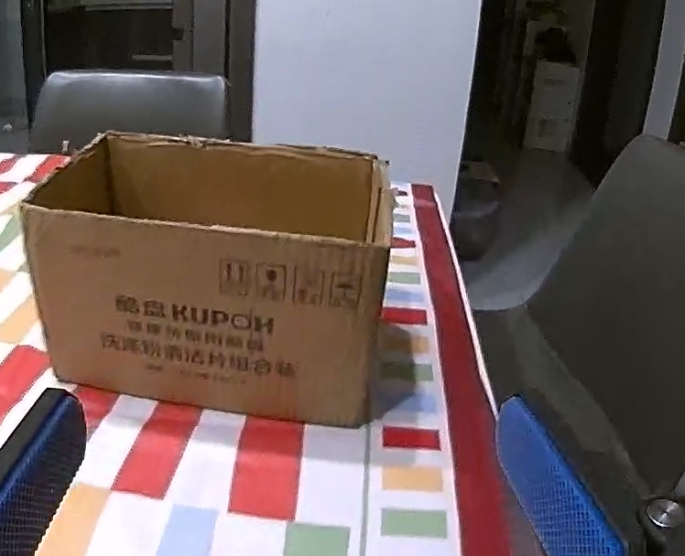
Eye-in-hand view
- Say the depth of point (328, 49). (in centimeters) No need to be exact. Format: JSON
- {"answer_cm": 140}
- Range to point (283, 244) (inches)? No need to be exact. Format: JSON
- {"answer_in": 12}
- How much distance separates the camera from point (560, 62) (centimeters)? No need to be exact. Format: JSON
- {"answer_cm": 321}
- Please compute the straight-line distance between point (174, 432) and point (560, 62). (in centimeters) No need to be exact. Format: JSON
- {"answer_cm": 353}
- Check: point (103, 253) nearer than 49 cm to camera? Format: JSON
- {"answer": true}
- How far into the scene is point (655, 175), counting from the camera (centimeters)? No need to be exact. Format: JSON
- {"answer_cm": 70}
